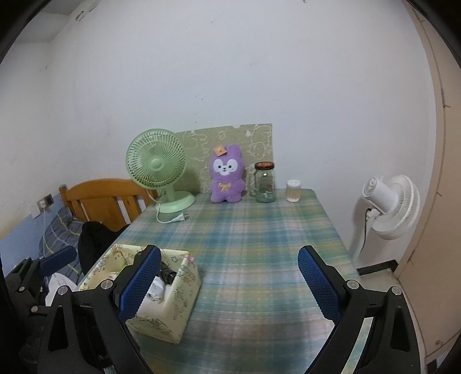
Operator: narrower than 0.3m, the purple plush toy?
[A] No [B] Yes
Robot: B
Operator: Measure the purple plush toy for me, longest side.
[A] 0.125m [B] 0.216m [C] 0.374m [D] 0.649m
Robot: B
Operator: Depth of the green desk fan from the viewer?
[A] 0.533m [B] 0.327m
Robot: A
